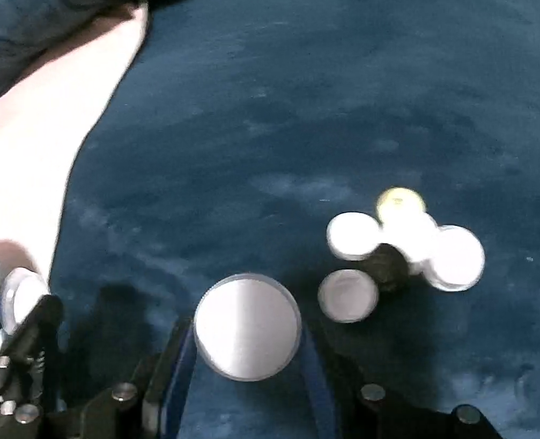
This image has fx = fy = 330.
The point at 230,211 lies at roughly 10 inches from the camera.
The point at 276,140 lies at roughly 10 inches from the camera.
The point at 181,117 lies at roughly 11 inches from the camera.
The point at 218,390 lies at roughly 8 inches from the camera.
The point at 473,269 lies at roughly 7 inches from the camera.
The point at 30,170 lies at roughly 13 inches from the camera.
